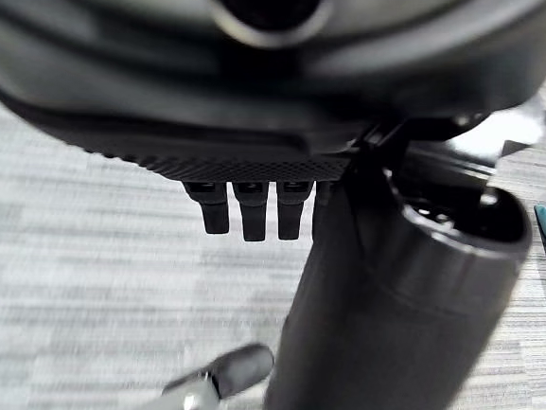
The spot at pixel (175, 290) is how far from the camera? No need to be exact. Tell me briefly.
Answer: It's about 568 millimeters away.
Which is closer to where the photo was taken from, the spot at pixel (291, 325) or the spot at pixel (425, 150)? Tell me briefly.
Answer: Closer: the spot at pixel (425, 150)
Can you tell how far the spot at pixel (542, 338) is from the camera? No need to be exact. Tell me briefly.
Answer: Looks like 673 millimeters.
